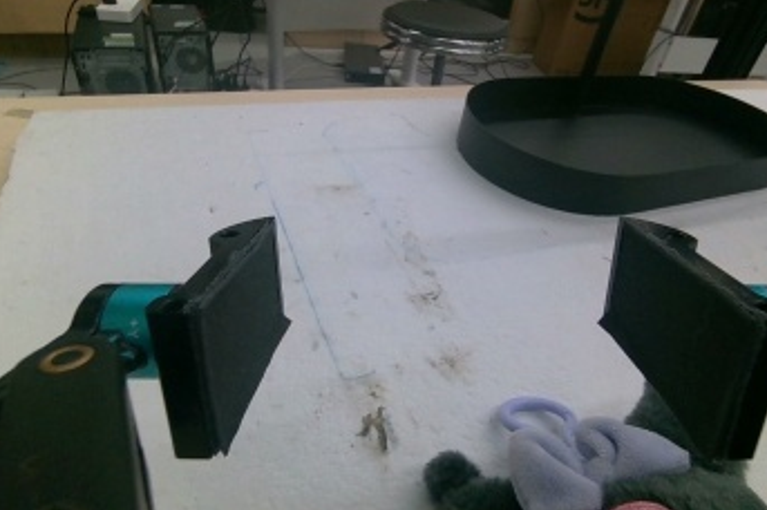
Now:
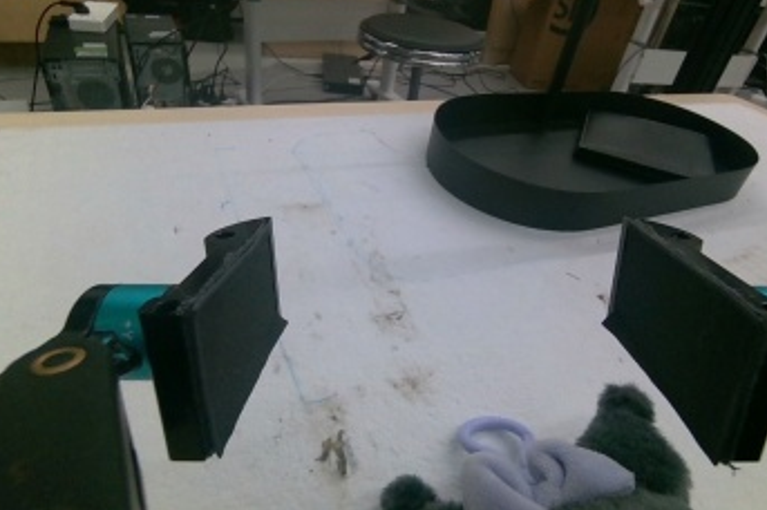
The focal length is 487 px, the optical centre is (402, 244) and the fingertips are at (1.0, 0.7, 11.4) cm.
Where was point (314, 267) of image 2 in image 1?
[348, 247]
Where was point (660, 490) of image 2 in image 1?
[716, 470]
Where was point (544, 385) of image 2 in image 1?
[583, 367]
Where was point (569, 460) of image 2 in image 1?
[622, 437]
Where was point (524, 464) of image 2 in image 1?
[570, 442]
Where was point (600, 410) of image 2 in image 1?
[647, 390]
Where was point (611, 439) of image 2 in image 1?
[661, 418]
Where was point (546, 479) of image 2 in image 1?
[598, 455]
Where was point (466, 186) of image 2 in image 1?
[499, 170]
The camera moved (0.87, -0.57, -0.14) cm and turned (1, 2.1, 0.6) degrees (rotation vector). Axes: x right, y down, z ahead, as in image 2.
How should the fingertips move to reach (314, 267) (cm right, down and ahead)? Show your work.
Match in image 1: (348, 247)
Lens distortion: small
Corrected for the turn = (348, 247) rotated by (-1, -2.1, -0.6) degrees = (330, 256)
Disparity in x = 330 - 314 = 16 px
Pixels from centre = 330 - 402 = -72 px
Depth = (focal length * move right - pixels from centre * move ahead) / disparity = (487 * 0.87 - (-72) * (-0.14)) / 16 = (423.69 - 10.08) / 16 = 413.61 / 16 = 25.9 cm
Right of the camera = (x - centre x) * depth / focal length = (314 - 402) * 25.9 / 487 = -4.7 cm
Down from the camera = (y - centre y) * depth / focal length = (267 - 244) * 25.9 / 487 = 1.2 cm
From the fingertips = (right, down, depth) - fingertips = (-4.7, 1.2, 25.9) - (1.0, 0.7, 11.4) = (-5.7, 0.5, 14.5) cm
Would closing now pinch that exact spot? no
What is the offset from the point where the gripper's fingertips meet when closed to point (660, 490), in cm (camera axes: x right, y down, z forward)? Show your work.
Match in image 1: (716, 470)
Lens distortion: small
Corrected for the turn = (716, 470) rotated by (-1, -2.1, -0.6) degrees = (696, 472)
Disparity in x = 696 - 660 = 36 px
Pixels from centre = 696 - 402 = 294 px
Depth = (focal length * move right - pixels from centre * move ahead) / disparity = (487 * 0.87 - 294 * (-0.14)) / 36 = (423.69 - (-41.16)) / 36 = 464.85 / 36 = 12.9 cm
Right of the camera = (x - centre x) * depth / focal length = (660 - 402) * 12.9 / 487 = 6.8 cm
Down from the camera = (y - centre y) * depth / focal length = (490 - 244) * 12.9 / 487 = 6.5 cm
From the fingertips = (right, down, depth) - fingertips = (6.8, 6.5, 12.9) - (1.0, 0.7, 11.4) = (5.8, 5.8, 1.5) cm
Would closing now pinch that exact spot? no
